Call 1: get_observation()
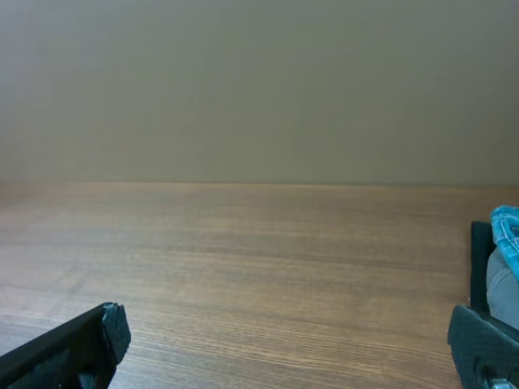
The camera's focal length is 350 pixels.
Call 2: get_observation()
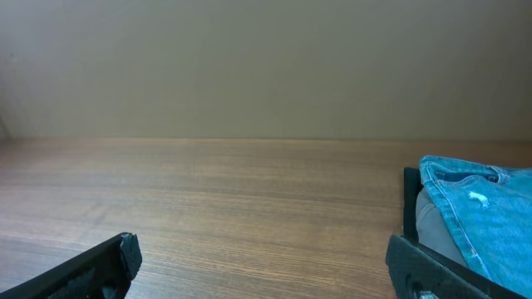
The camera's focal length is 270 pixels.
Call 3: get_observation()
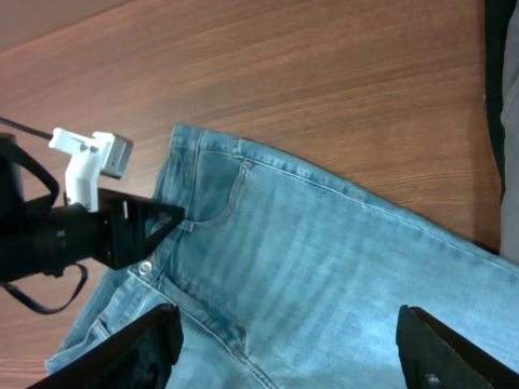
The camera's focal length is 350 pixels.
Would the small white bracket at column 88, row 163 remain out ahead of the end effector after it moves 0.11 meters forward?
Yes.
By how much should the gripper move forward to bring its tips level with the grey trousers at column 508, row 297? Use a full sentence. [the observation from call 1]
The approach-axis offset between the TCP and the grey trousers at column 508, row 297 is 0.16 meters.
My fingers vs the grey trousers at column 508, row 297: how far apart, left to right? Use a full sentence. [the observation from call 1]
The off-center distance of the grey trousers at column 508, row 297 from the gripper centerline is 0.19 meters right.
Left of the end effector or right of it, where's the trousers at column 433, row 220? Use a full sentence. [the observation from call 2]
To line up with the trousers at column 433, row 220, the gripper must shift right.
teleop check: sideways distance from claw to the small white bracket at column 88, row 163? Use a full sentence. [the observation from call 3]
The horizontal offset in the image from the tool tip to the small white bracket at column 88, row 163 is 0.19 meters left.
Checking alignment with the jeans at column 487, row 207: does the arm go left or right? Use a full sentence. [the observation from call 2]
Measured against the claw, the jeans at column 487, row 207 lies right.
